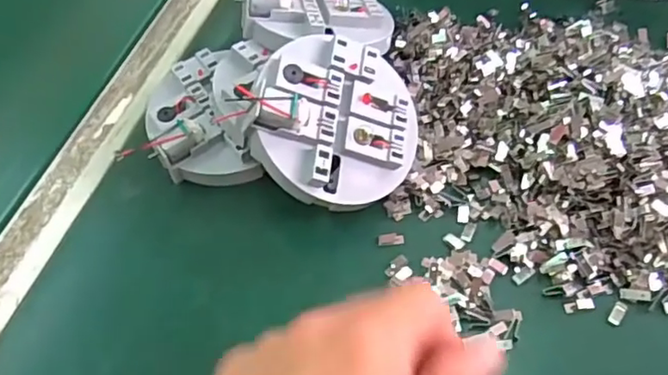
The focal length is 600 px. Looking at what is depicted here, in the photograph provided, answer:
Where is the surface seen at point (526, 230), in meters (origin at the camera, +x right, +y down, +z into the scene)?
(0.110, 0.024, 0.345)

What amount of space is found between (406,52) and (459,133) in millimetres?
82

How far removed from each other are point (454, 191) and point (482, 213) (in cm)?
2.2

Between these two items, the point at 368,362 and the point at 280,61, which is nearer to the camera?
the point at 368,362

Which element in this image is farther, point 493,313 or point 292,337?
point 493,313

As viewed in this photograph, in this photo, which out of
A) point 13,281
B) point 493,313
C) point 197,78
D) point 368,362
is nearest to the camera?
point 368,362

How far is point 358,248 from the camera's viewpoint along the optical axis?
354 mm

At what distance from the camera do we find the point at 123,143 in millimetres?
407

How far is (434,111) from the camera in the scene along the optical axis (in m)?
0.392

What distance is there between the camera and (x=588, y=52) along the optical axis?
0.400 meters

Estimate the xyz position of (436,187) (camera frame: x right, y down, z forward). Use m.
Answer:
(0.062, 0.000, 0.365)

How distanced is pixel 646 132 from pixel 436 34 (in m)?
0.156

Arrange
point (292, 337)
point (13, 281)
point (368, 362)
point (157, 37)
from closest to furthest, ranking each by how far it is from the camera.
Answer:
1. point (368, 362)
2. point (292, 337)
3. point (13, 281)
4. point (157, 37)

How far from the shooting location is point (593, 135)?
0.350 metres

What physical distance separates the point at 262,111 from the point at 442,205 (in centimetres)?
12.2

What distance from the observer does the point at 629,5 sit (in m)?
0.455

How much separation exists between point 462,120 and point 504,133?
2.8cm

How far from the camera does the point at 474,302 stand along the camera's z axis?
1.060ft

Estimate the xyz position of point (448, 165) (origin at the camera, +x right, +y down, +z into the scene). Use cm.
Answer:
(7.1, -1.4, 37.6)

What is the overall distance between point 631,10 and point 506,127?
166mm

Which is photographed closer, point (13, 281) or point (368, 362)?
point (368, 362)

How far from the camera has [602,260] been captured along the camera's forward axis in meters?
0.330

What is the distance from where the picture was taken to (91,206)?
379 mm
